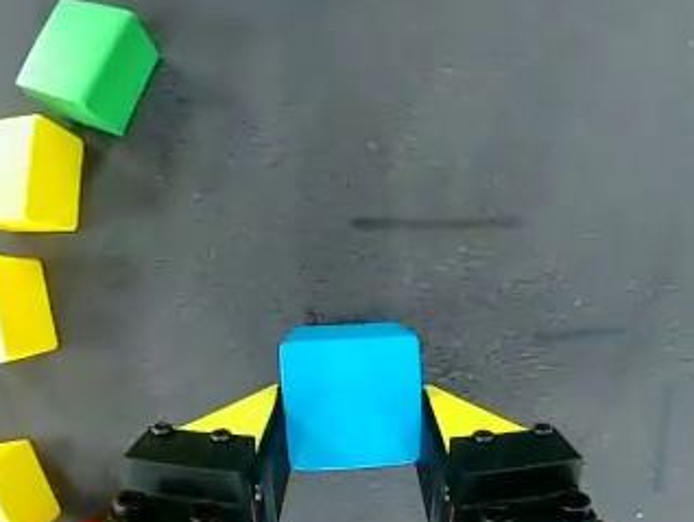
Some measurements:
How much farther from the viewer is pixel (44,258) than the blue cube at (352,394), in cm? Answer in a sentence.
Answer: Pixel (44,258) is farther by 3.2 cm.
How much farther from the viewer is pixel (293,481) than pixel (201,433), in cm? Answer in a sentence.
Answer: Pixel (293,481) is farther by 5.1 cm.
What's the depth of pixel (461,1) in this frame, in cm? Tell me briefly.
Answer: Depth: 13.8 cm.
What's the camera depth reading for pixel (334,1), in cm? Tell me briefly.
Answer: 13.6 cm from the camera.
How far is pixel (505,250) from where the picture was taken, in cm? Tell me briefly.
Answer: Around 13.6 cm.
How far off is pixel (116,444) from whoever took this picture, in cm? Answer in a sentence.
Answer: The depth is 12.9 cm.
